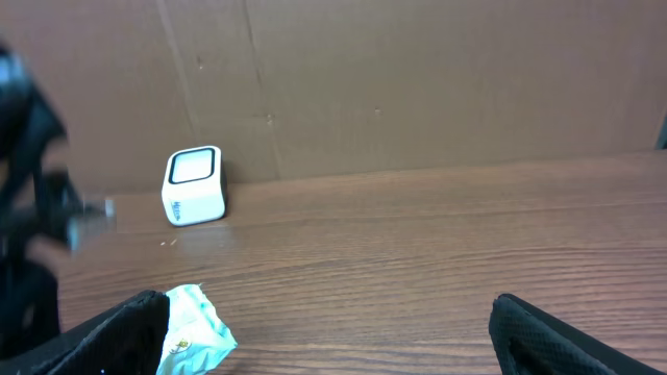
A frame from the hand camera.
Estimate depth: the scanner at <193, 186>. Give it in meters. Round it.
It's 0.51 meters away.
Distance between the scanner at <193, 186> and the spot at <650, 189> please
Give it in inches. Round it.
I get 26 inches.
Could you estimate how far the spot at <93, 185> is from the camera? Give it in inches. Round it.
About 28 inches.
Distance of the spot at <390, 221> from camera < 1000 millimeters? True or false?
True.
